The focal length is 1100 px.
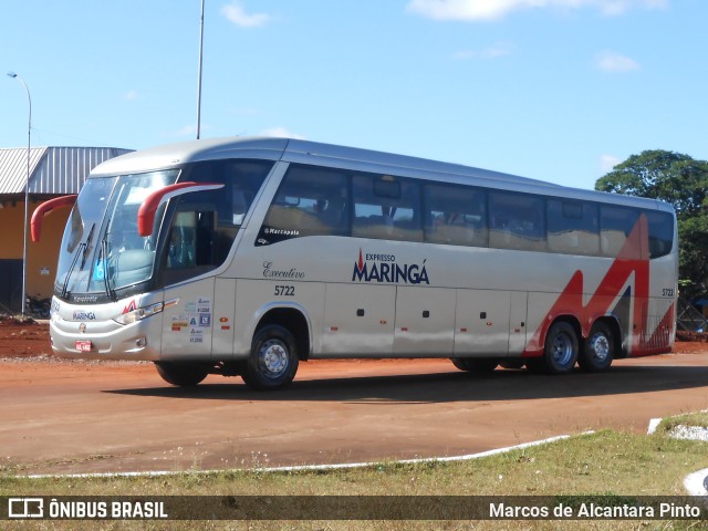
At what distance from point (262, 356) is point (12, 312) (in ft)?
122

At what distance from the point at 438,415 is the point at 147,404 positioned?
3812 mm

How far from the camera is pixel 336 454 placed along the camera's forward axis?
10.2 metres

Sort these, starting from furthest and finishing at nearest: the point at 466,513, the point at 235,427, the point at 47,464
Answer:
the point at 235,427
the point at 47,464
the point at 466,513

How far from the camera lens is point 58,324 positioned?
623 inches

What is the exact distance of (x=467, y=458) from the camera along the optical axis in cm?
962

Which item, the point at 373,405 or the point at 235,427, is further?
the point at 373,405

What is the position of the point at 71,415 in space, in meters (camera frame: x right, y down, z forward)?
(-3.32, 1.76, 12.87)

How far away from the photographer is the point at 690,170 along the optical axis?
61500mm

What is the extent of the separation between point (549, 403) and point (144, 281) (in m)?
6.03

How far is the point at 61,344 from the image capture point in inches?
619

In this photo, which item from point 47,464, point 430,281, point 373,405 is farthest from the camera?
point 430,281

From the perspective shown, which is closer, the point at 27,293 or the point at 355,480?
the point at 355,480

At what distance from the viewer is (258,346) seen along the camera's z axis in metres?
16.1

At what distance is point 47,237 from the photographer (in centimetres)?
5097

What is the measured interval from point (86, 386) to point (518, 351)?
7883 millimetres

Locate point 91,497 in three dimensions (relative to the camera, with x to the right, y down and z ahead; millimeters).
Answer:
(-1721, 1518, 7184)

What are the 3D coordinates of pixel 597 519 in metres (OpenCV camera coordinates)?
(1.59, 1.66, 7.16)

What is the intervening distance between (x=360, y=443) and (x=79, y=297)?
20.1 feet

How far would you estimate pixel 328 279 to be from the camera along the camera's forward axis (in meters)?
16.8

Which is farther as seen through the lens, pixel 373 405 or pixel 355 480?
pixel 373 405

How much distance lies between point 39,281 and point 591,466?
45058 millimetres

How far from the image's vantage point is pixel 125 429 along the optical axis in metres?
11.5
